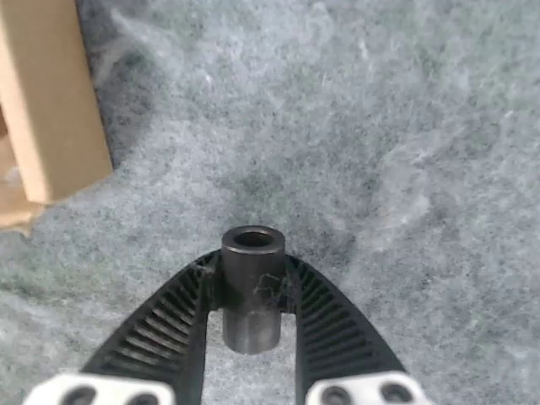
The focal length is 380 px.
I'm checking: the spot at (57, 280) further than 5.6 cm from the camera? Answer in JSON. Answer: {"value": true}
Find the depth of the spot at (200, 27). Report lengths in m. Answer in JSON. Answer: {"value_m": 0.118}
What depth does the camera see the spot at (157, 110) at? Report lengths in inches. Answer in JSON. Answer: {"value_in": 4.9}
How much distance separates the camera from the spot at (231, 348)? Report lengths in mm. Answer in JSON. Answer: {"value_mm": 118}
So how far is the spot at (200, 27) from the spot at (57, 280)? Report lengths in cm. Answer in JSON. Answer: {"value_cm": 10.0}
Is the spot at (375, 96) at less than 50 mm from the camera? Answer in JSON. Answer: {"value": false}
